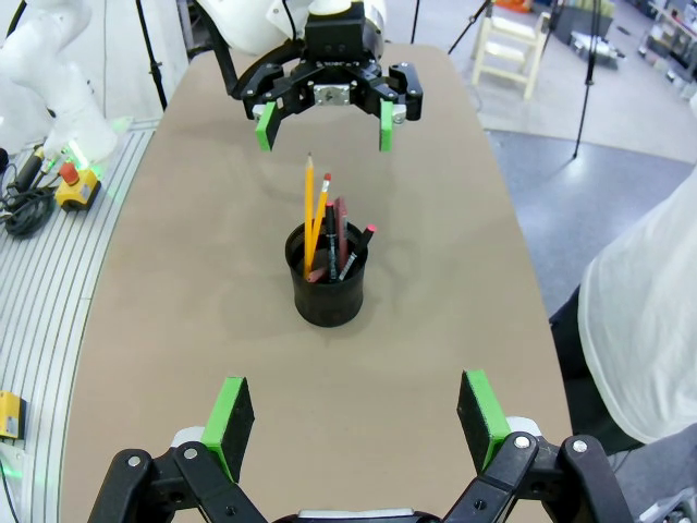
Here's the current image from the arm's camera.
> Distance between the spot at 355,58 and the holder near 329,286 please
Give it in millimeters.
221
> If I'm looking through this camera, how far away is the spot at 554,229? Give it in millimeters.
1784
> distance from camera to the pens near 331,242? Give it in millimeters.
411
